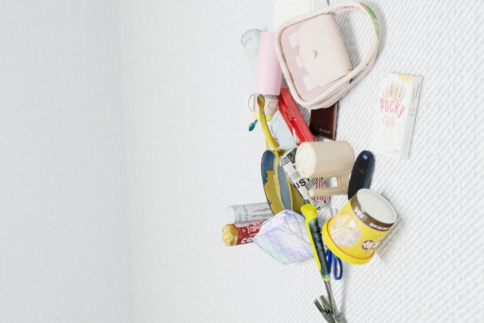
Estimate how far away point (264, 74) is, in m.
1.069
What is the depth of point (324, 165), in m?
0.947
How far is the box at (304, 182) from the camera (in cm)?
103.1
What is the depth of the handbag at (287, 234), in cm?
110.2
